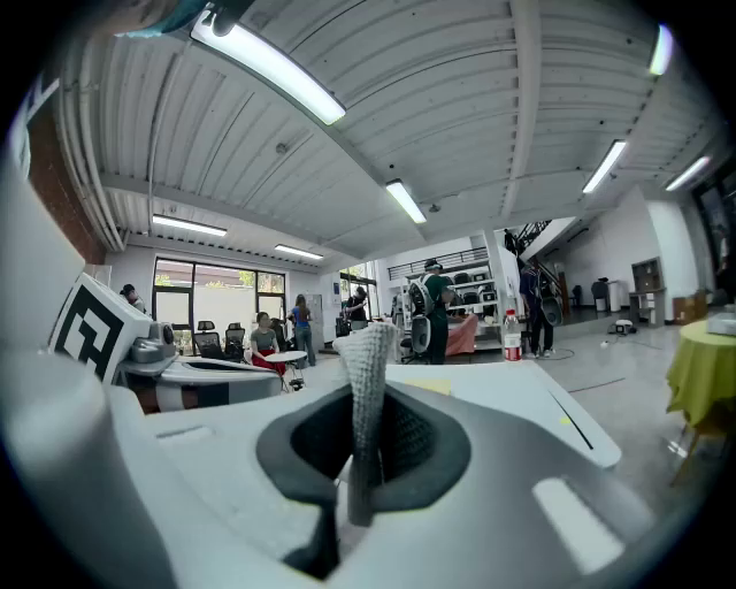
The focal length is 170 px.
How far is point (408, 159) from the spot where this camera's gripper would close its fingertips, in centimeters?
263.8

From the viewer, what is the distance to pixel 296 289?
207.21 inches

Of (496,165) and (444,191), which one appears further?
(444,191)

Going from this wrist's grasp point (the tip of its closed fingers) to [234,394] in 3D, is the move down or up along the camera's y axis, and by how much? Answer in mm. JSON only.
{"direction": "down", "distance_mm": 27}

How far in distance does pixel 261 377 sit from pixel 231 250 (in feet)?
16.58

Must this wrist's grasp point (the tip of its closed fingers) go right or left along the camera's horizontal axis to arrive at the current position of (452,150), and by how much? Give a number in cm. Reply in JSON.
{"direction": "right", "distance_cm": 109.2}

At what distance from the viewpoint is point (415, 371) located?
0.76m

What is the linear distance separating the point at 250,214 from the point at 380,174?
7.321ft

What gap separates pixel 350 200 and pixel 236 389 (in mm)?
3068

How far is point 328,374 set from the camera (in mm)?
3405

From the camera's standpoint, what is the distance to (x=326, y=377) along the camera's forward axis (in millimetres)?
3203

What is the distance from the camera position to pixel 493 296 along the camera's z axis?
3157 millimetres

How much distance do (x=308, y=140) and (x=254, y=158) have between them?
70.7cm

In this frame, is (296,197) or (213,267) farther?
(213,267)

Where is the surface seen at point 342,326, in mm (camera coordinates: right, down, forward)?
(-976, 1216, 6188)

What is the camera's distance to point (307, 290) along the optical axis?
5.62 meters

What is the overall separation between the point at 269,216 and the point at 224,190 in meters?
0.95

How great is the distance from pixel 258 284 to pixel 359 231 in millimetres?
3285

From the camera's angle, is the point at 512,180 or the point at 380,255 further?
the point at 380,255

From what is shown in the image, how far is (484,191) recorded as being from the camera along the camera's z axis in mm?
2551

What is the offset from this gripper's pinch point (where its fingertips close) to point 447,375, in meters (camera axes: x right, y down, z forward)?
(0.336, 0.293, 0.540)

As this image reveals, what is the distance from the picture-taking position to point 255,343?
216.3cm

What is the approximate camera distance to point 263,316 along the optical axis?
229.3 cm

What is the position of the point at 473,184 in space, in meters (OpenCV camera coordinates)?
(1.759, -1.827, 2.390)

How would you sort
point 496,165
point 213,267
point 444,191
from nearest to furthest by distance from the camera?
point 496,165 → point 444,191 → point 213,267

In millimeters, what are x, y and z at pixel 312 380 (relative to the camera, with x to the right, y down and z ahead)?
(-1107, 1709, 3088)

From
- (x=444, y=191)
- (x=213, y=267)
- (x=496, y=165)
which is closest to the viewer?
(x=496, y=165)
